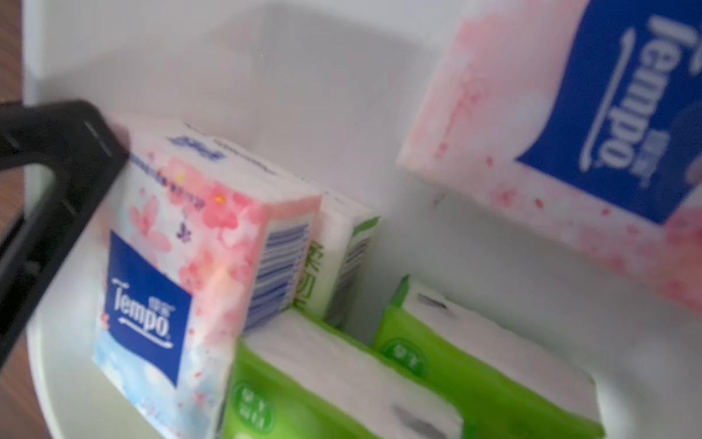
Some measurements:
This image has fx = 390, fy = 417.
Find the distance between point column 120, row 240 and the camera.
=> 8.9 cm
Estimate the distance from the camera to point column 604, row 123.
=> 8.4 cm
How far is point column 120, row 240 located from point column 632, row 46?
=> 11.0 cm
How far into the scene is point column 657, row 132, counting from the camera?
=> 8.1 cm
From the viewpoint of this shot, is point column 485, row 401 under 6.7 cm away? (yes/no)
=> No
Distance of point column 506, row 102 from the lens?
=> 9.3 cm
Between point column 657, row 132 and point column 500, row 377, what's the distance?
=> 5.3 cm
